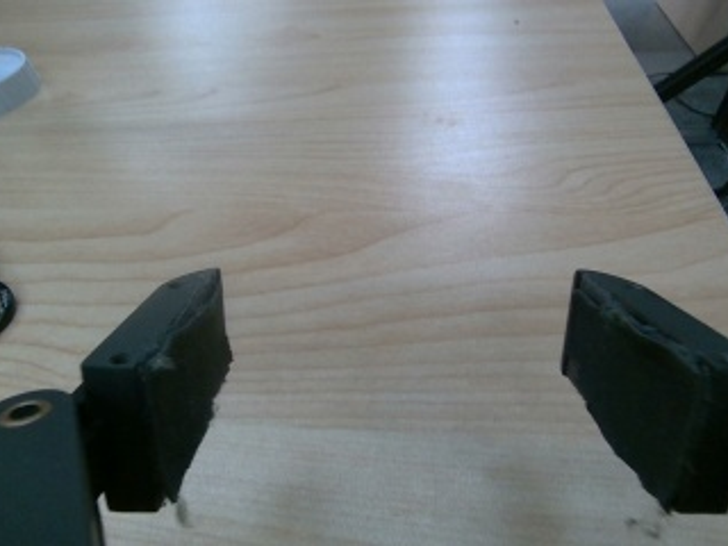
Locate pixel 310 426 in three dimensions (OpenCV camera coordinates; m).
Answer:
(-0.014, 0.041, 0.132)

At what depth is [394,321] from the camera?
153mm

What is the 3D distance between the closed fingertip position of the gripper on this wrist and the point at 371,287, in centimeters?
5.0

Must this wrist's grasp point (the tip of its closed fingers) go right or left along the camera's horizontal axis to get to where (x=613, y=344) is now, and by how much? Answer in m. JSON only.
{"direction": "right", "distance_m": 0.033}

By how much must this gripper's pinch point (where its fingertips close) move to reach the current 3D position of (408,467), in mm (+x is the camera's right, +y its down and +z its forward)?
(4, 42, 11)

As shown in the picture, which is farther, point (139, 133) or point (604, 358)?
point (139, 133)

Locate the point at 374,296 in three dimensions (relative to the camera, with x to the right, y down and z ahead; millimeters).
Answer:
(3, 8, 160)

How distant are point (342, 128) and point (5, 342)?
155 mm

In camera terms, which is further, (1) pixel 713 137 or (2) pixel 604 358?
(1) pixel 713 137

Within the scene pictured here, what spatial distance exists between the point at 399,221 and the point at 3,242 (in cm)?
15.5

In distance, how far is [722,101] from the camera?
123.2 centimetres

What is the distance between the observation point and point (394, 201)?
0.622 feet

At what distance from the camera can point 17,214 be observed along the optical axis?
201 mm

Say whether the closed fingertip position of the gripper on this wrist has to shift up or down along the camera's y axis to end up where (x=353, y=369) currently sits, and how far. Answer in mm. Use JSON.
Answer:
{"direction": "down", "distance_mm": 21}

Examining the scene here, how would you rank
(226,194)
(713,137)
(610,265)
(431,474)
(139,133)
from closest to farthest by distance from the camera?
(431,474) → (610,265) → (226,194) → (139,133) → (713,137)

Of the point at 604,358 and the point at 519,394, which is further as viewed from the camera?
the point at 519,394

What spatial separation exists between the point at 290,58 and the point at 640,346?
0.257 meters

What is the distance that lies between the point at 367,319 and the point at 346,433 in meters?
0.037

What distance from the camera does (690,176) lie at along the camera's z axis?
0.188 meters

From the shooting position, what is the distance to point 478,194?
19.0 cm

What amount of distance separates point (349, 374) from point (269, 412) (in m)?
0.024

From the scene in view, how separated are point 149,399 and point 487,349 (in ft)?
0.335

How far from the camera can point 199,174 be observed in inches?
8.28

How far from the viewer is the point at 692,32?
1579 millimetres

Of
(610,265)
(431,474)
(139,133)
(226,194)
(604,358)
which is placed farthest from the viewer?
(139,133)

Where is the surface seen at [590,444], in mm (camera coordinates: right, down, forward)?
(57, 43, 124)

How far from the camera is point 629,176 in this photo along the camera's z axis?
0.624 ft
